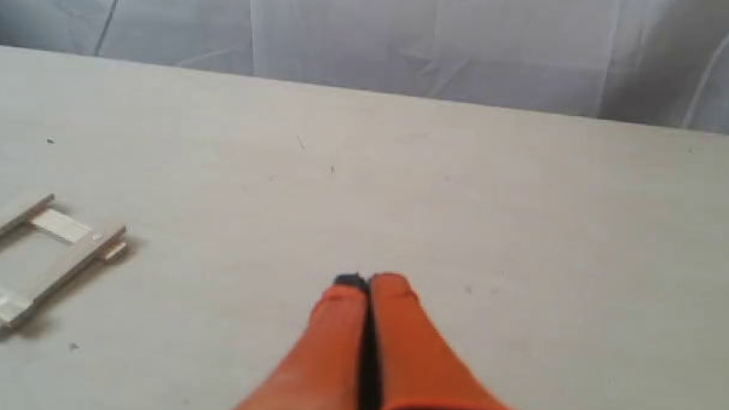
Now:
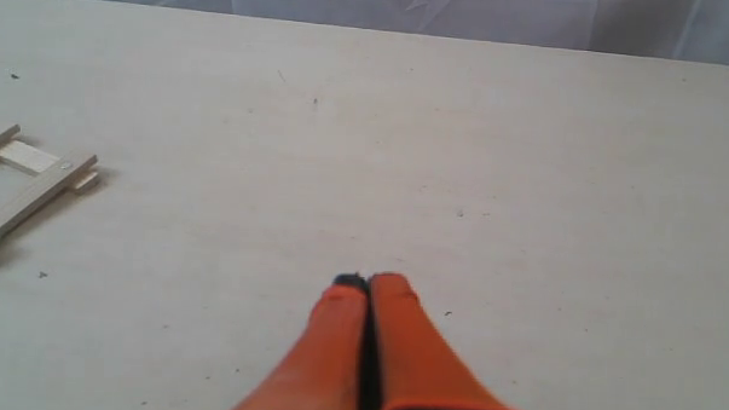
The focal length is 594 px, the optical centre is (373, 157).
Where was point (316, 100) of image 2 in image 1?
[333, 169]
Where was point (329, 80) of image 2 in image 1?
[346, 147]
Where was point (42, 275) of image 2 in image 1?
[72, 346]
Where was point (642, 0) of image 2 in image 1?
[650, 71]
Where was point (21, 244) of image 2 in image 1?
[52, 316]
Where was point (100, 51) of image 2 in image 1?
[130, 115]
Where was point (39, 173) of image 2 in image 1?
[72, 243]
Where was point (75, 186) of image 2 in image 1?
[105, 256]
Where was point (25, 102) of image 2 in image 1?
[59, 167]
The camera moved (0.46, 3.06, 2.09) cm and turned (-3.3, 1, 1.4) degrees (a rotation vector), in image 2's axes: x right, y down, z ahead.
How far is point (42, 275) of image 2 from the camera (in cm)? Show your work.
Same point in image 1: (72, 346)
Lens distortion: small
With the camera's turn undone = (72, 346) rotated by (3.3, -1, -1.4) degrees = (68, 318)
Parallax in y = 318 - 275 = 43 px
Pixels from centre = 318 - 157 = 161 px
Depth = (focal length * move down - pixels from centre * move ahead) / parallax = (594 * 3.06 - 161 * 2.09) / 43 = (1817.64 - 336.49) / 43 = 1481.15 / 43 = 34.4 cm
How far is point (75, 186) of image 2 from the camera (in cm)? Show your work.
Same point in image 1: (105, 256)
Lens distortion: small
With the camera's turn undone = (105, 256) rotated by (3.3, -1, -1.4) degrees = (97, 228)
Parallax in y = 228 - 186 = 42 px
Pixels from centre = 228 - 157 = 71 px
Depth = (focal length * move down - pixels from centre * move ahead) / parallax = (594 * 3.06 - 71 * 2.09) / 42 = (1817.64 - 148.39) / 42 = 1669.25 / 42 = 39.7 cm
